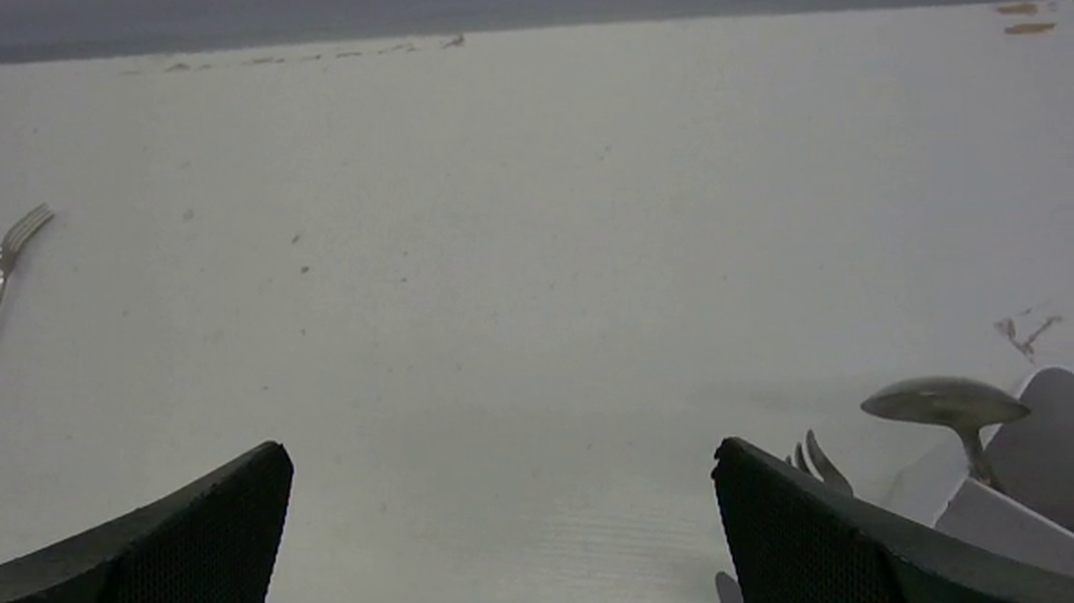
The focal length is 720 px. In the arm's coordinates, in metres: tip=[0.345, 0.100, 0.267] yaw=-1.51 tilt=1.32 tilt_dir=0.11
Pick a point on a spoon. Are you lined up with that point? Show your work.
Spoon: pixel (943, 406)
Going straight down, the gripper lands at: (581, 593)
Gap right in the image ≈ 0.129 m
Gap up in the image ≈ 0.037 m
Image right, in the arm's axes = (cos(yaw), sin(yaw)) = (cos(-1.51), sin(-1.51)) = (0.061, -0.998)
Image up, in the arm's axes = (-sin(yaw), cos(yaw)) = (0.998, 0.061)
Move = gap right × image right + gap up × image up = 0.129 × (0.061, -0.998) + 0.037 × (0.998, 0.061) = (0.045, -0.126) m
New position = tip + move = (0.345, 0.100) + (0.045, -0.126) = (0.390, -0.026) m
Distance to move = √(0.045² + (-0.126)²) = 0.134 m
Lined up (within 0.02 m)? 0.134 ≥ 0.02, so no
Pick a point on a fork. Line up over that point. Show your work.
Fork: pixel (815, 457)
Going straight down, the gripper lands at: (581, 593)
Gap right in the image ≈ 0.129 m
Gap up in the image ≈ 0.068 m
Image right, in the arm's axes = (cos(yaw), sin(yaw)) = (cos(-1.51), sin(-1.51)) = (0.061, -0.998)
Image up, in the arm's axes = (-sin(yaw), cos(yaw)) = (0.998, 0.061)
Move = gap right × image right + gap up × image up = 0.129 × (0.061, -0.998) + 0.068 × (0.998, 0.061) = (0.076, -0.125) m
New position = tip + move = (0.345, 0.100) + (0.076, -0.125) = (0.421, -0.025) m
Distance to move = √(0.076² + (-0.125)²) = 0.146 m
Lined up before the move (within 0.02 m)? 0.146 ≥ 0.02, so no
